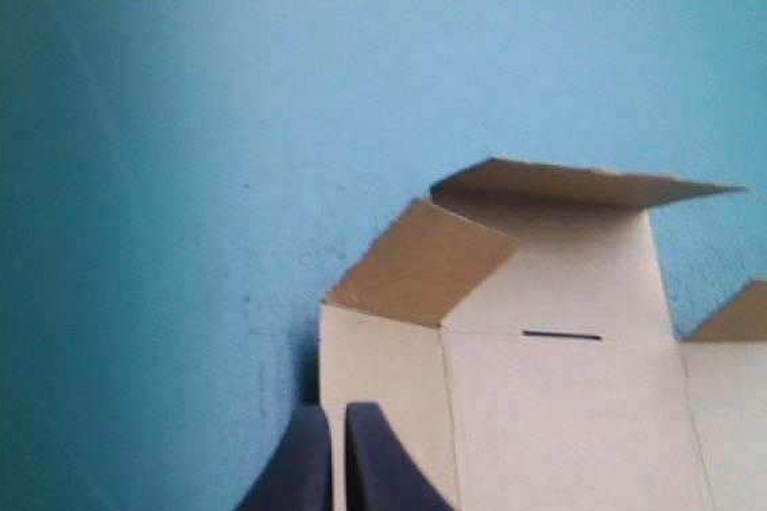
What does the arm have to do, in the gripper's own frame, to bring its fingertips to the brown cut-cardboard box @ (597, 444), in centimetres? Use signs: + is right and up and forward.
(17.6, -18.4, 26.9)
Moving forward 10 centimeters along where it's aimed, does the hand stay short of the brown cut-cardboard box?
yes
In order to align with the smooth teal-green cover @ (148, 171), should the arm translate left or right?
left
